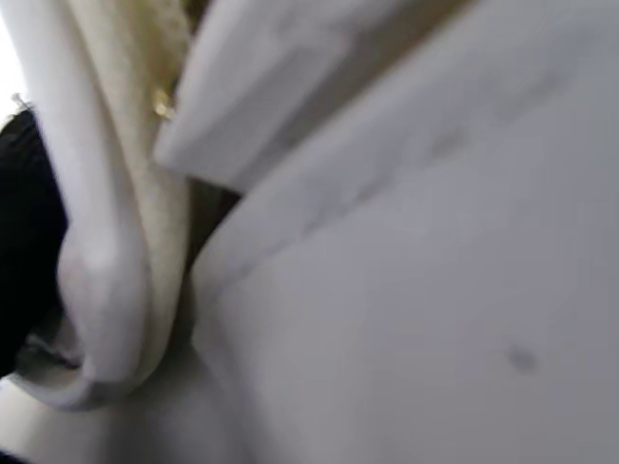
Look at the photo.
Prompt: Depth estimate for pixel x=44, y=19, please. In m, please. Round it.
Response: 0.06 m or so.

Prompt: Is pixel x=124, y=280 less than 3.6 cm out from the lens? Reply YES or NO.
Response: NO

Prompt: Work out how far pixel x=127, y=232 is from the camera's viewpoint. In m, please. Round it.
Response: That's 0.07 m.

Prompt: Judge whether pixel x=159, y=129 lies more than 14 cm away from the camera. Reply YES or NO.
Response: NO

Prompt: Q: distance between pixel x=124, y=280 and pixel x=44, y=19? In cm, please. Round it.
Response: ~4 cm

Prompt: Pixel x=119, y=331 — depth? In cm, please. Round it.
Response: I'd estimate 8 cm.

